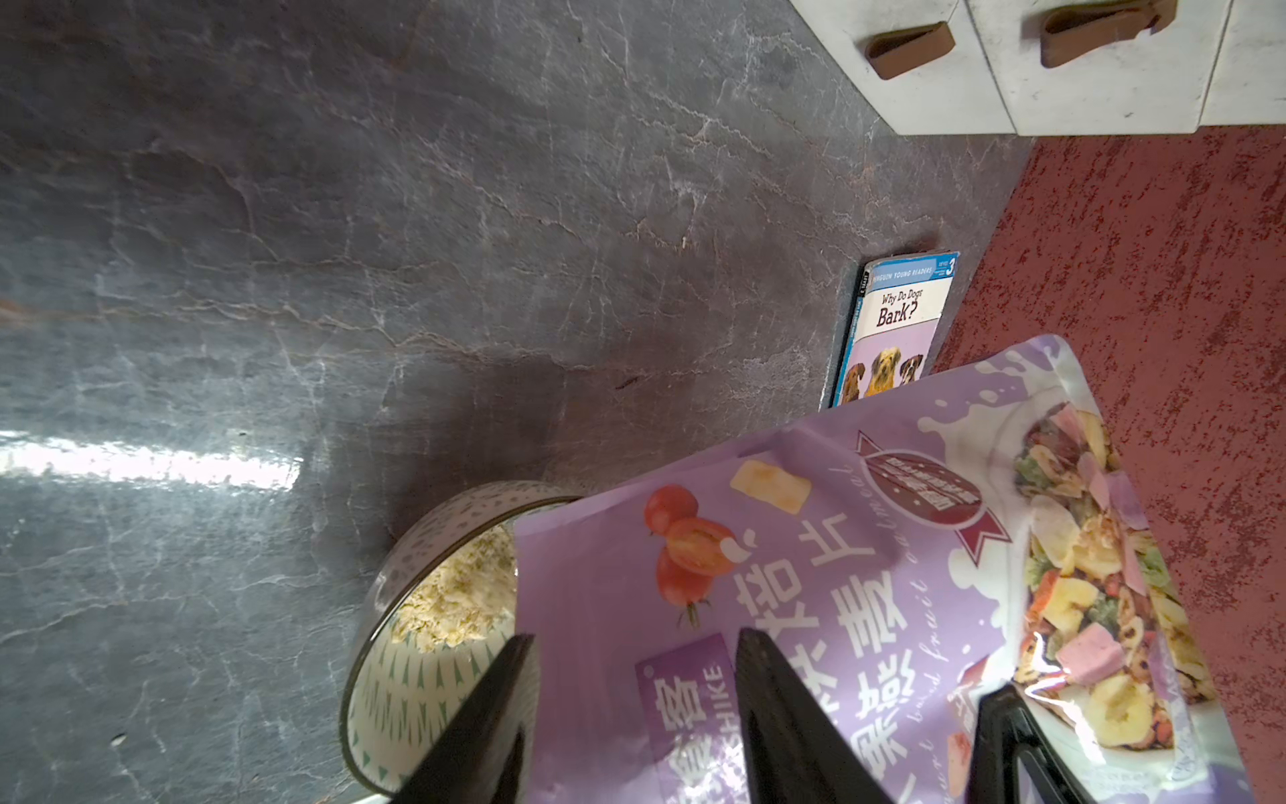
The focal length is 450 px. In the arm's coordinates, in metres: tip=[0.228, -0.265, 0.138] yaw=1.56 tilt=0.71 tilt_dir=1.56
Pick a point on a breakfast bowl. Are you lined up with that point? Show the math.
Breakfast bowl: at (390, 591)
Going straight down, the gripper lands at: (430, 419)
Offset right in the picture: about -0.034 m
Offset up in the picture: about -0.019 m
Picture right, in the arm's axes = (cos(yaw), sin(yaw)) = (cos(1.56), sin(1.56)) = (0.011, 1.000)
Picture up, in the arm's axes = (-sin(yaw), cos(yaw)) = (-1.000, 0.011)
Move = offset right * picture right + offset up * picture up = -0.034 * (0.011, 1.000) + (-0.019) * (-1.000, 0.011) = (0.019, -0.034) m
New position = tip + move = (0.228, -0.265) + (0.019, -0.034) = (0.247, -0.299) m
Distance to move = sqrt(0.019^2 + (-0.034)^2) = 0.039 m
Lined up (within 0.02 m)? 0.039 >= 0.02, so no
